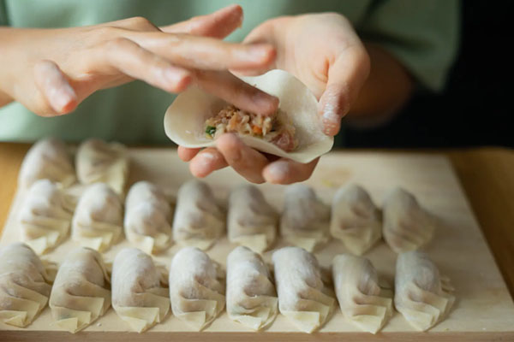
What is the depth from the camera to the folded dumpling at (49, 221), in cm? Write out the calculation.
Edge pixels: (43, 179), (43, 254)
True size across the view: about 4.7 cm
Size in pixels = 254 - 179 = 75 px
Focal length: about 950 px
Distance from the camera = focal length * true size / size in pixels = 950 * 4.7 / 75 = 59.5 cm
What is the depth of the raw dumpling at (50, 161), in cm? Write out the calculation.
Edge pixels: (18, 178), (76, 178)
True size across the view: about 3.9 cm
Size in pixels = 76 - 18 = 58 px
Distance from the camera = focal length * true size / size in pixels = 950 * 3.9 / 58 = 63.9 cm
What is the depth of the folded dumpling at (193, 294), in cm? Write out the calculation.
Edge pixels: (195, 247), (198, 331)
True size across the view: about 4.8 cm
Size in pixels = sqrt((198 - 195)^2 + (331 - 247)^2) = 84 px
Distance from the camera = focal length * true size / size in pixels = 950 * 4.8 / 84 = 54.3 cm
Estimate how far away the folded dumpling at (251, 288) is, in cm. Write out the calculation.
Edge pixels: (251, 249), (250, 329)
True size across the view: about 4.5 cm
Size in pixels = sqrt((251 - 250)^2 + (329 - 249)^2) = 80 px
Distance from the camera = focal length * true size / size in pixels = 950 * 4.5 / 80 = 53.4 cm
